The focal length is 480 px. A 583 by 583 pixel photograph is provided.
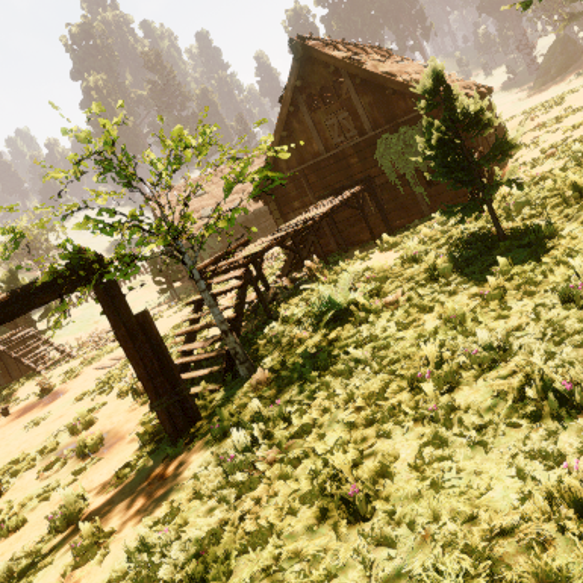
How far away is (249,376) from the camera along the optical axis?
9.38 m

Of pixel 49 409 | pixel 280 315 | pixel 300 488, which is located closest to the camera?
pixel 300 488

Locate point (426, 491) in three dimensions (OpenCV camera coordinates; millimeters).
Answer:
(1250, 1789, 4727)

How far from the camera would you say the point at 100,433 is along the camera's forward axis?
37.2 feet

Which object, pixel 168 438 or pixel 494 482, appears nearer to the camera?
pixel 494 482

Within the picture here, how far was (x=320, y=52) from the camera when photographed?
1616cm

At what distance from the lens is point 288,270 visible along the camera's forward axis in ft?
59.2

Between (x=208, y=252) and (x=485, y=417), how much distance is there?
3283cm

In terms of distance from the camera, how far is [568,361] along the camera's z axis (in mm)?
5163

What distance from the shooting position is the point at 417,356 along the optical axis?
6472mm

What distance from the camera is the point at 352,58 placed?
16.6m

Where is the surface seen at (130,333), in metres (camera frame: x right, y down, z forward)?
(-2.65, 0.64, 8.42)

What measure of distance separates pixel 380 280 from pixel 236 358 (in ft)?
10.4

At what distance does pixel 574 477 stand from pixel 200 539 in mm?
3635

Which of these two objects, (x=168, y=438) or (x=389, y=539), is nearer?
(x=389, y=539)

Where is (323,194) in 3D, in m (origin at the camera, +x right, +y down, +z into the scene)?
(1.19, -3.65, 17.56)

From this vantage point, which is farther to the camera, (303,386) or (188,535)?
(303,386)

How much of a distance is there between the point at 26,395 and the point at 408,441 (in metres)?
18.8

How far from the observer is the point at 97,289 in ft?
26.7

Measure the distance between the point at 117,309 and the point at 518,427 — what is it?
20.5 feet

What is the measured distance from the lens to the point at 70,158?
8.54 metres

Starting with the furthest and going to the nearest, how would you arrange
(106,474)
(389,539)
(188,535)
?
1. (106,474)
2. (188,535)
3. (389,539)

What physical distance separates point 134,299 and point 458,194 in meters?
34.1
